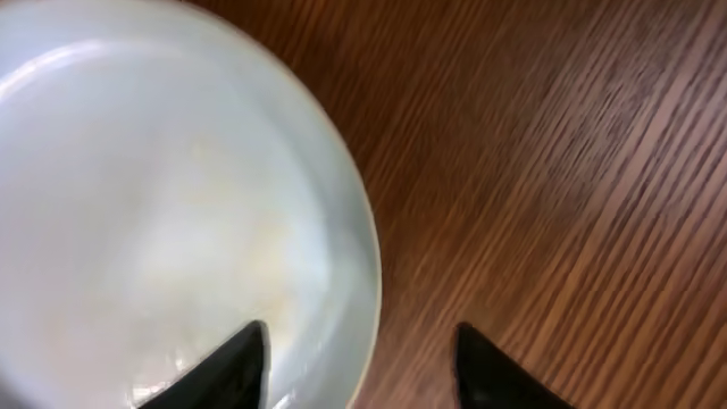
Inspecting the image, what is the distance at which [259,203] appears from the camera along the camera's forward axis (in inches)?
5.32

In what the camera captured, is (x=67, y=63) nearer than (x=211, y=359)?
No

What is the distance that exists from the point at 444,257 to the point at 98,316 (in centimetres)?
13.5

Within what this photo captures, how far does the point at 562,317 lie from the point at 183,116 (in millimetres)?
158

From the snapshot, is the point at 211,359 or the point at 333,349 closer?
the point at 211,359

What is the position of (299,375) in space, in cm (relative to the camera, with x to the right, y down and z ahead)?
(-2.3, 6.6, 14.1)

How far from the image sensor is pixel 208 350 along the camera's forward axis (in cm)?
14.2

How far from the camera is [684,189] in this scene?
0.130 m

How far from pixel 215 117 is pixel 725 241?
0.189m

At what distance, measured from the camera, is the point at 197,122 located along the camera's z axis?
0.435ft

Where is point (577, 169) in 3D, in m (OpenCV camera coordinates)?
(0.078, -0.012, 0.131)

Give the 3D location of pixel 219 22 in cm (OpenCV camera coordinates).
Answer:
(-4.9, -6.3, 12.8)

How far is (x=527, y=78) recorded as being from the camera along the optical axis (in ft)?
0.420

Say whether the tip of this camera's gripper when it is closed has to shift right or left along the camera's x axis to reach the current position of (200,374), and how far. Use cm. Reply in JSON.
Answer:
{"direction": "left", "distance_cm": 2.8}

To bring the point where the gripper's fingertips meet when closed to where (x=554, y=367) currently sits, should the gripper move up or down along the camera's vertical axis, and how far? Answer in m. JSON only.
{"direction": "down", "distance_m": 0.027}

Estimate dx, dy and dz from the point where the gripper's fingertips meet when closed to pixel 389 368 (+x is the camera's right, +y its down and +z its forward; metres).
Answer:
(0.011, 0.029, 0.046)

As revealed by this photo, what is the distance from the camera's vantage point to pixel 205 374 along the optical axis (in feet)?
0.213

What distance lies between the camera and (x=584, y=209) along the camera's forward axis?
0.132m

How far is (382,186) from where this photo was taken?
0.134m

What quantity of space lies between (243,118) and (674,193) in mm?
156

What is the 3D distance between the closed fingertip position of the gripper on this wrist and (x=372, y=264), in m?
0.042

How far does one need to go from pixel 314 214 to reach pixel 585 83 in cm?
10.6

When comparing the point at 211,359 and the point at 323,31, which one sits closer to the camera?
the point at 211,359

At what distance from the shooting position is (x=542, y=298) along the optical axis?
13.6 cm
